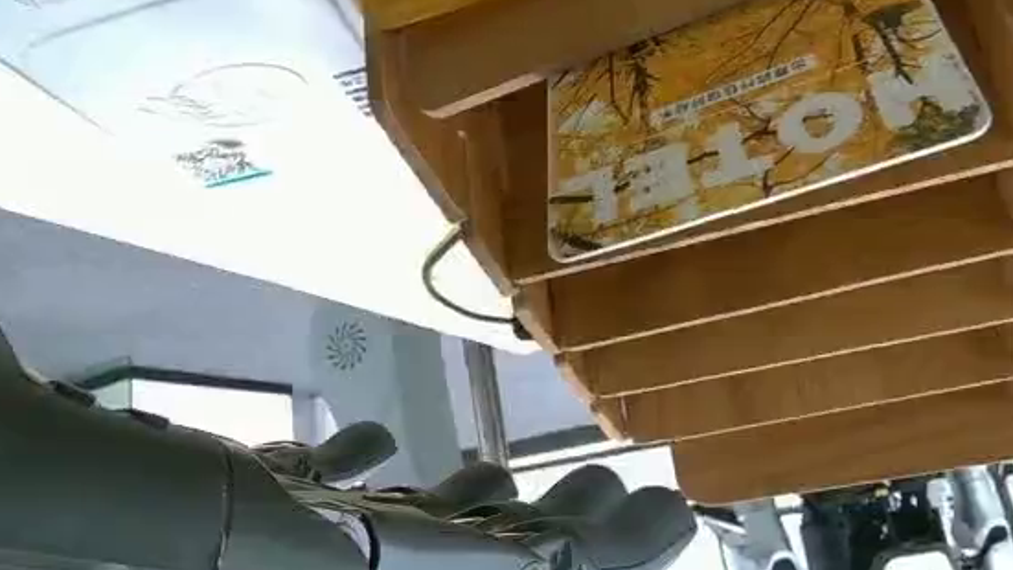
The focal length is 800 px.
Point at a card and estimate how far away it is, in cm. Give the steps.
Location: (762, 102)
Endpoints: (550, 164), (949, 36)
Span in pixels = sqrt((949 - 550)^2 + (164 - 36)^2) = 419 px
Physical span: about 5.4 cm
Depth = focal length * physical span / span in pixels = 800 * 5.4 / 419 = 10.3 cm
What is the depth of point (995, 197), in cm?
16.3
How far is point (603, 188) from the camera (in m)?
0.113
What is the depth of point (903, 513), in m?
1.963
